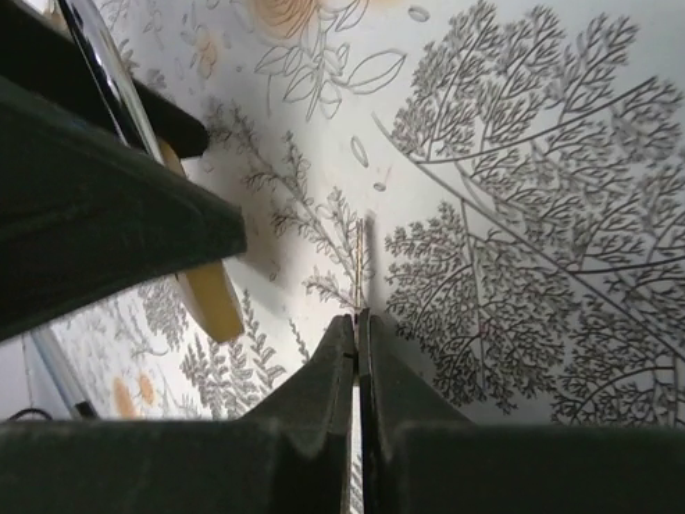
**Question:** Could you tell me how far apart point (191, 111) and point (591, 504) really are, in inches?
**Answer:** 8.1 in

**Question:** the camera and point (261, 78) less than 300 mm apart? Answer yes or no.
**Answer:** yes

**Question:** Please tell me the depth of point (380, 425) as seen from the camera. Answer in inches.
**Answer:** 3.1 in

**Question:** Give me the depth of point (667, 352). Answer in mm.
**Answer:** 93 mm

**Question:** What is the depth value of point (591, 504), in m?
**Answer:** 0.031 m

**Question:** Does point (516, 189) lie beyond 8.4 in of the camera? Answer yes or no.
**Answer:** no

